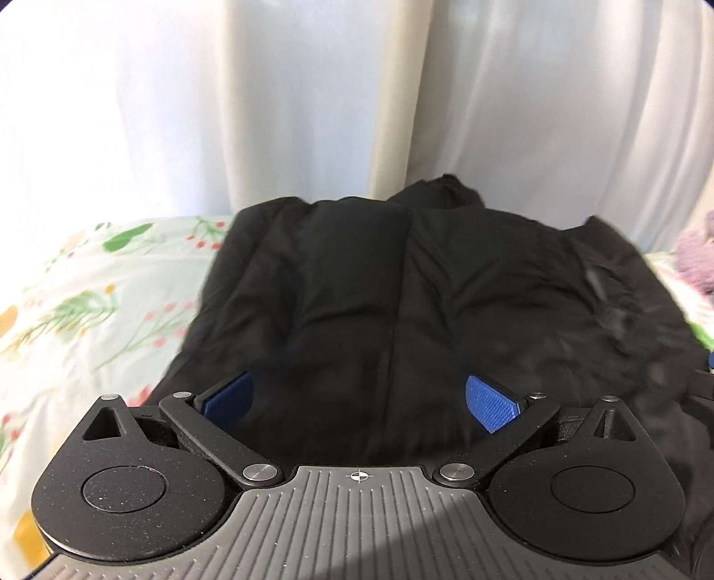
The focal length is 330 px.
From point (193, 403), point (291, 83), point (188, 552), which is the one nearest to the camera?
point (188, 552)

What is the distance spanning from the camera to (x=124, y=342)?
257mm

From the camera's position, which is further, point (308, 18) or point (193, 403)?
point (308, 18)

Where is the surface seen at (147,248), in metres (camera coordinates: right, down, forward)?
(-0.281, -0.066, 0.376)

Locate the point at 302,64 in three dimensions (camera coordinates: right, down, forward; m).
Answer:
(-0.072, -0.298, 0.345)

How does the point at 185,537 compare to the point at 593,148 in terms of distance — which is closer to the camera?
the point at 185,537

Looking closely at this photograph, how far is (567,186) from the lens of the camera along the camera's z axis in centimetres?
46.8

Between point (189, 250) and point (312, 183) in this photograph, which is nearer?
point (189, 250)

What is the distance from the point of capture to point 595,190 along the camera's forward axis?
468 millimetres

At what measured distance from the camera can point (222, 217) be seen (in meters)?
0.438

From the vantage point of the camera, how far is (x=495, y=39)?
31.9 cm

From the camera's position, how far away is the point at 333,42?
0.326 meters

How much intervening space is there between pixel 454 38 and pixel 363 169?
235 millimetres

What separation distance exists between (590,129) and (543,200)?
0.159 metres

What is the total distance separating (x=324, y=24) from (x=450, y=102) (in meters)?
0.202

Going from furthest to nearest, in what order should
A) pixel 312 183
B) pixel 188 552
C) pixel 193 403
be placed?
pixel 312 183 > pixel 193 403 > pixel 188 552

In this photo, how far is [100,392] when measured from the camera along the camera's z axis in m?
0.212

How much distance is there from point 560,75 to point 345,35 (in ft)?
1.042

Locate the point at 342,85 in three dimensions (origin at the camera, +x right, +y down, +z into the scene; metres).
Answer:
(-0.021, -0.275, 0.366)

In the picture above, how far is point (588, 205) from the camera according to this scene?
488mm

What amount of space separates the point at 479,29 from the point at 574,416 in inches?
18.29

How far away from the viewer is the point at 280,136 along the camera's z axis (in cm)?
41.0

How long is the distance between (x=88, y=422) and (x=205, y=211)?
0.478 m
